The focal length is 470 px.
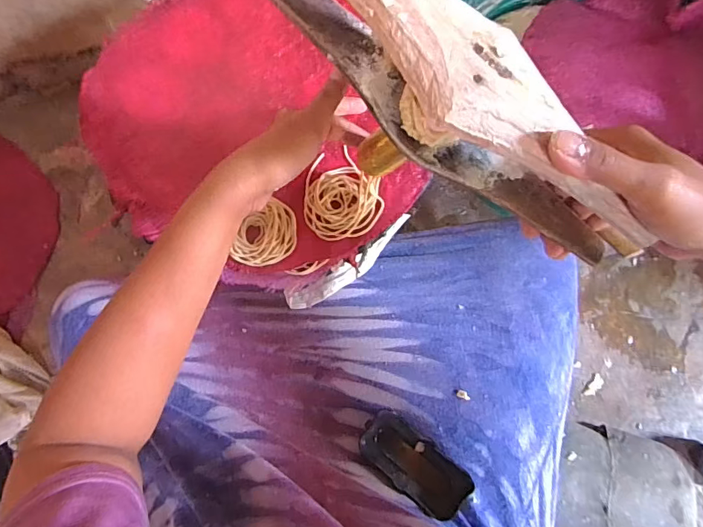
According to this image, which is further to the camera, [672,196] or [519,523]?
[519,523]

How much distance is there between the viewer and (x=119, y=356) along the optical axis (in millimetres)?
314

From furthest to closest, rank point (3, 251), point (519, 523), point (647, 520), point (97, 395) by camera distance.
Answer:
1. point (3, 251)
2. point (647, 520)
3. point (519, 523)
4. point (97, 395)

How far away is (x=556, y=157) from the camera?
0.27m

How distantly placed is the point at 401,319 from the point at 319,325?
0.09 m

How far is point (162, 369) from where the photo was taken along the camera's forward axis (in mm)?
342

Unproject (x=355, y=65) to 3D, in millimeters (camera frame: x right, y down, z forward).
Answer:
(1, -127, 306)

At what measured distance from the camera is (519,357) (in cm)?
49.3

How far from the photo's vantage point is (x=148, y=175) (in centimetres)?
44.8

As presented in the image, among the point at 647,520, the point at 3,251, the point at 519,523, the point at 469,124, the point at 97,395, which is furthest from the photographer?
the point at 3,251

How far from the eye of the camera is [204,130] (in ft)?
1.53

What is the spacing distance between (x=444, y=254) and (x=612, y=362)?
14.54 inches

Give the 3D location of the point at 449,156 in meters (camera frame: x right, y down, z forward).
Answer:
(0.065, -0.072, 0.325)

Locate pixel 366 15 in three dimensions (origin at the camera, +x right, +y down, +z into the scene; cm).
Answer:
(0.7, -13.2, 25.5)

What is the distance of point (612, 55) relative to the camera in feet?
2.37

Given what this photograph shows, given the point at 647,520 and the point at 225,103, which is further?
the point at 647,520

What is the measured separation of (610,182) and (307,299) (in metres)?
0.31

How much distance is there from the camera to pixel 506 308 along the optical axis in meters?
0.50

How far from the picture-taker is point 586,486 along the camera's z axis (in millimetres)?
612

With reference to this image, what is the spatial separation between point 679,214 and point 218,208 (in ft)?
0.92

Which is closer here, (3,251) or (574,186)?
(574,186)

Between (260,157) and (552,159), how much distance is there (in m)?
0.19

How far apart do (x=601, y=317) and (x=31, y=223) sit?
0.89 m
